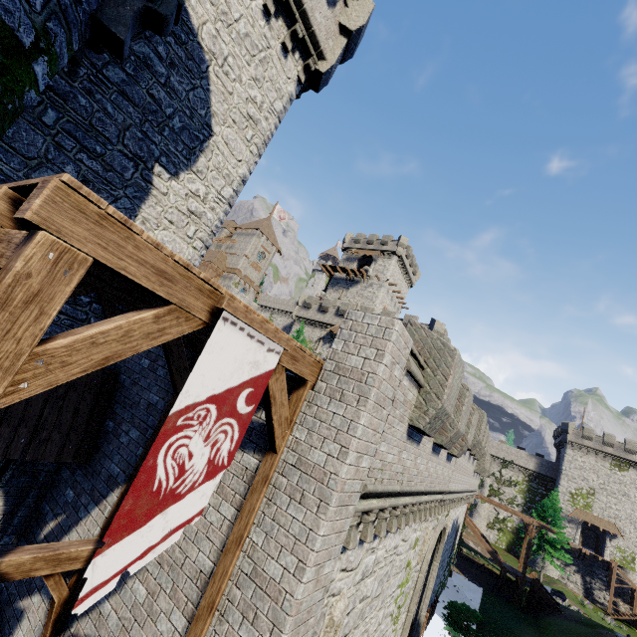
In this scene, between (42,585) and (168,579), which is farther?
(42,585)

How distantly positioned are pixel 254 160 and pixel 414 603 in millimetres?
18758

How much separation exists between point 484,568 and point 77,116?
1930 inches

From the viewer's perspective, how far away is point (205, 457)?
3.39 metres

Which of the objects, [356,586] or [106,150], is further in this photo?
[356,586]

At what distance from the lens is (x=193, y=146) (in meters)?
8.47

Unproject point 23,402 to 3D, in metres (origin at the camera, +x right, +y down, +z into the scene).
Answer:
(-5.56, 1.58, 6.00)

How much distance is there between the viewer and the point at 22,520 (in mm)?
6785

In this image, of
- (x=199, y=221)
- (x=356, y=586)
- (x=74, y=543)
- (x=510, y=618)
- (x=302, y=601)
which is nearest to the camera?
(x=302, y=601)

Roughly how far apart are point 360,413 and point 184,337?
451 centimetres

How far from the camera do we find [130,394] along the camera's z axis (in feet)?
23.6

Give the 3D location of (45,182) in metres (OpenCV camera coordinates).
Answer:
(-1.87, -0.93, 2.18)

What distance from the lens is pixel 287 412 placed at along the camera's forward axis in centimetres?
482

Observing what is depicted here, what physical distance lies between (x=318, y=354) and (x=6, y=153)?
3832cm

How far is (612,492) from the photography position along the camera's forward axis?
47469mm

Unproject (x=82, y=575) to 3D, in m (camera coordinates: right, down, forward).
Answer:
(-4.08, 4.44, 5.50)

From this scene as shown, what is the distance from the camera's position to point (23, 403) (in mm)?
5992

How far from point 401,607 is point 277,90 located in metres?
19.3

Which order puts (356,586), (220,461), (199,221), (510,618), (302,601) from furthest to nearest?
(510,618) → (199,221) → (356,586) → (302,601) → (220,461)

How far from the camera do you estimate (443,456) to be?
1065 cm

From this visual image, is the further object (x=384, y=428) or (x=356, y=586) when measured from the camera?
(x=356, y=586)

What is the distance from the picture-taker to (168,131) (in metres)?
7.89

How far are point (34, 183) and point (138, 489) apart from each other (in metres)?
2.66
